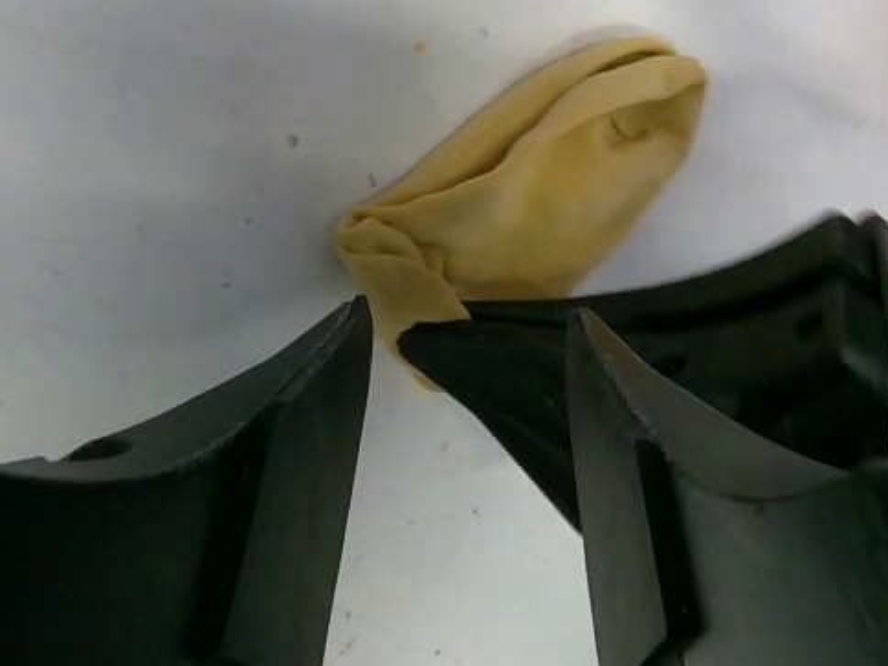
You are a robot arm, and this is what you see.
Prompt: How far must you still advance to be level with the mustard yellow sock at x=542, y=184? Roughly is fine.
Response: 7 centimetres

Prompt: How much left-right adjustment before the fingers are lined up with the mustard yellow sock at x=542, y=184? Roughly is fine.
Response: right: 2 centimetres

